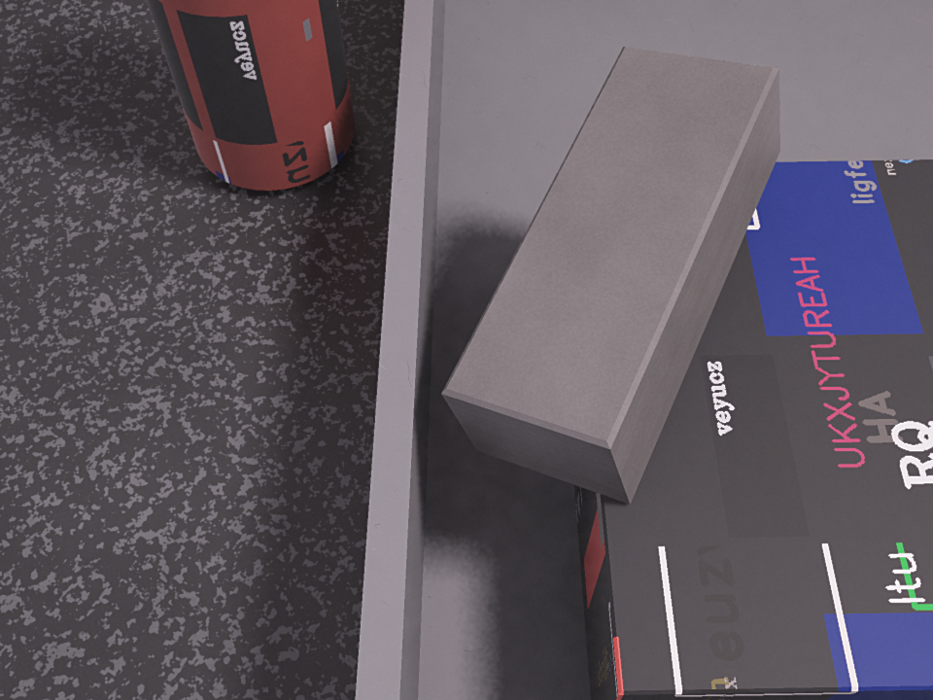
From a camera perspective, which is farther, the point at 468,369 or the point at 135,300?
the point at 135,300

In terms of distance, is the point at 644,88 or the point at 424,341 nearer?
the point at 644,88

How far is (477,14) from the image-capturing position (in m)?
0.452

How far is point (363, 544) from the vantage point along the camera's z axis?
1.061 feet

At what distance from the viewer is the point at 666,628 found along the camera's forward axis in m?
0.246

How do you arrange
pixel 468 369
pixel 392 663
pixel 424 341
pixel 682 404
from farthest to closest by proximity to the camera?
pixel 424 341 > pixel 682 404 > pixel 468 369 > pixel 392 663

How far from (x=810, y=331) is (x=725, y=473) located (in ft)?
0.179

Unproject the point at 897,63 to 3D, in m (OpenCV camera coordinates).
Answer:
(0.186, -0.123, 0.433)

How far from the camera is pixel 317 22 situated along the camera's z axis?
1.129 ft

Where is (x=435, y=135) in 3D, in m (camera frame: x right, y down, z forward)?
(-0.011, -0.080, 0.376)

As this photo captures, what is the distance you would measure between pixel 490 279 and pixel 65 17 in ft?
0.798

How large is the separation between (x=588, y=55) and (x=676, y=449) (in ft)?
0.744

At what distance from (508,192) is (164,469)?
167 millimetres

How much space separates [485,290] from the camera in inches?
14.65

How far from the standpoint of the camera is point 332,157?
39.6 centimetres

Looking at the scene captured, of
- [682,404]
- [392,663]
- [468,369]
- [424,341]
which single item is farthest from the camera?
[424,341]

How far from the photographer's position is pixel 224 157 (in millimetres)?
383

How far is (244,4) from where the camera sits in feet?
1.049

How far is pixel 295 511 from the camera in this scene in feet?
1.081

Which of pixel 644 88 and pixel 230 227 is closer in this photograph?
pixel 644 88

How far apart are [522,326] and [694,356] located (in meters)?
0.060

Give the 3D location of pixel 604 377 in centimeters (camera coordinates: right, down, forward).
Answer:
(3.3, 0.7, 24.2)

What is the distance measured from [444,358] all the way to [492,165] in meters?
0.092
